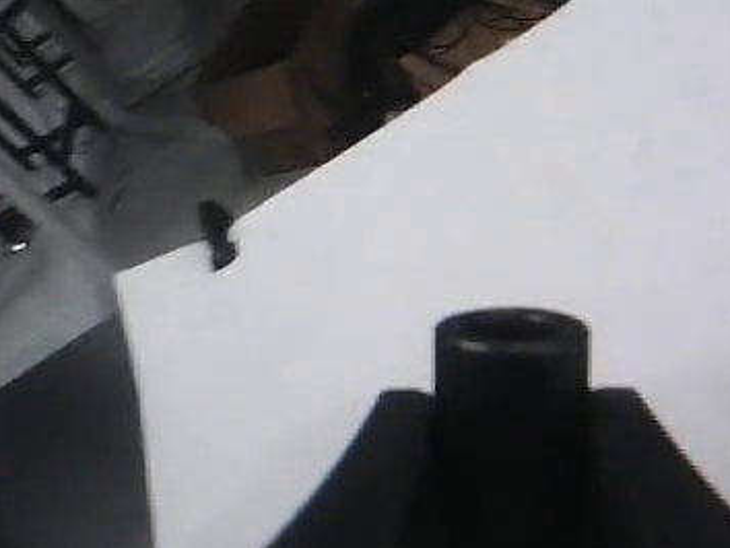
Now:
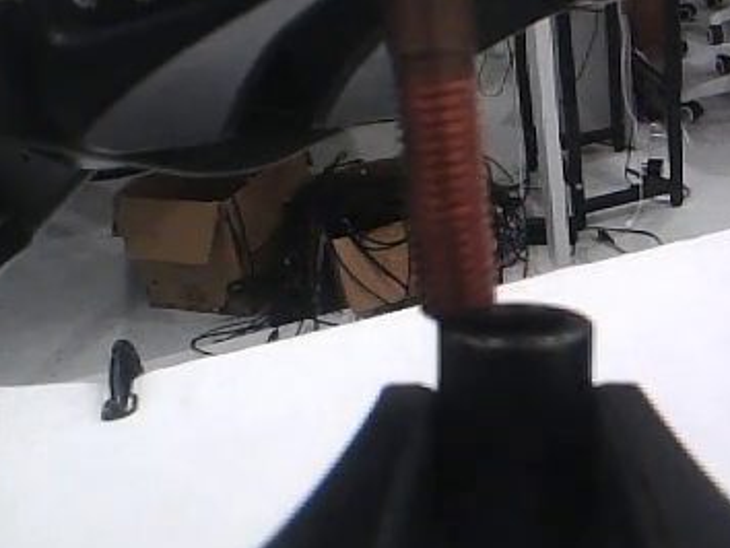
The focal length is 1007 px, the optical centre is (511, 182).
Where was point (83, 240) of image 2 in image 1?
[187, 138]
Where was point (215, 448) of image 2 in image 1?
[312, 263]
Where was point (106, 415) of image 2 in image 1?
[215, 265]
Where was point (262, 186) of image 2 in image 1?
[315, 33]
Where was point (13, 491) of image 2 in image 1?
[160, 353]
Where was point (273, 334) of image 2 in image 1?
hidden
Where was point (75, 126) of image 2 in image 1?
moved
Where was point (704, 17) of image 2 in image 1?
out of view
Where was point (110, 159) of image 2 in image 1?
moved
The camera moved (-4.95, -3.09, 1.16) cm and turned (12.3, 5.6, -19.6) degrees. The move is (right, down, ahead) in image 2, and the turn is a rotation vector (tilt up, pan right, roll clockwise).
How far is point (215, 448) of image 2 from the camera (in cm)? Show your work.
In image 1: (312, 263)
Lens distortion: small
Without the rotation = (312, 263) rotated by (-12.3, -5.6, 19.6) degrees = (145, 394)
Parallax in x = 145 − 215 = -70 px
Pixels from centre = 145 − 511 = -366 px
Depth = (focal length × move right − pixels from centre × move ahead) ÷ parallax = (1007 × (-4.95) − (-366) × 1.16) ÷ (-70) = (-4984.65 − (-424.56)) ÷ (-70) = -4560.09 ÷ (-70) = 65.1 cm
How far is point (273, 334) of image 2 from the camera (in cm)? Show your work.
In image 1: hidden, so can't triangulate
Depth by eye ≈ 198.1 cm
